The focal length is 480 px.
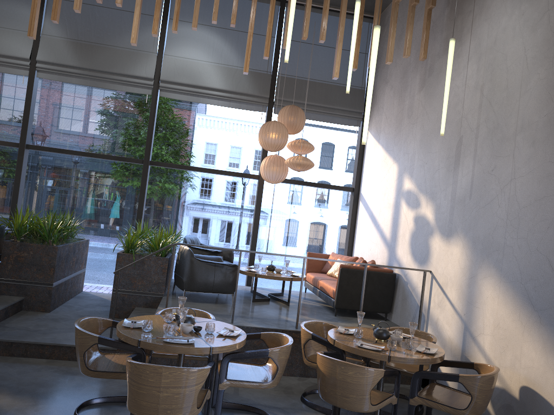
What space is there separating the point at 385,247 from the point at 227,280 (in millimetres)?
2552

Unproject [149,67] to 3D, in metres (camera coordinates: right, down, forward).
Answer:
(-2.25, -2.47, 8.47)

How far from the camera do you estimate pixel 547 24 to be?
4336mm

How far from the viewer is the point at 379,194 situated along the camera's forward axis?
26.2 feet

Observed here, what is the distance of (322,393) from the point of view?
3.87 metres

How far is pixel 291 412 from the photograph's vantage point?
14.8 feet

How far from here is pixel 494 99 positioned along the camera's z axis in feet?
16.5

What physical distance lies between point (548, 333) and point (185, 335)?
293cm

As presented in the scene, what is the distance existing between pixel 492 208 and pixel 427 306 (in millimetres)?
1655

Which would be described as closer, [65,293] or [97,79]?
[65,293]

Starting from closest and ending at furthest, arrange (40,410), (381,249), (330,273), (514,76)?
1. (40,410)
2. (514,76)
3. (381,249)
4. (330,273)

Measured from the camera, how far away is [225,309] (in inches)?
247

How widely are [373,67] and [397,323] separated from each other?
155 inches

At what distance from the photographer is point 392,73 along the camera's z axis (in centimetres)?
808

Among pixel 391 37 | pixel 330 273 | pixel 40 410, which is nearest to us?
pixel 40 410

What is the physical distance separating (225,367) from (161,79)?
602 centimetres

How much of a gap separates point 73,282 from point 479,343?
5932mm

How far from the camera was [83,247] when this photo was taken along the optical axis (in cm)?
789

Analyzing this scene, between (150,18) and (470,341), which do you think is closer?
(470,341)

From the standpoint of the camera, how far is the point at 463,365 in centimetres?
437

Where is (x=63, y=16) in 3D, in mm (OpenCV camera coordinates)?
(-3691, -3307, 8297)

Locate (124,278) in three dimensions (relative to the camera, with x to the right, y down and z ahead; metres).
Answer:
(-2.10, 0.98, 6.63)

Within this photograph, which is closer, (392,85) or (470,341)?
(470,341)
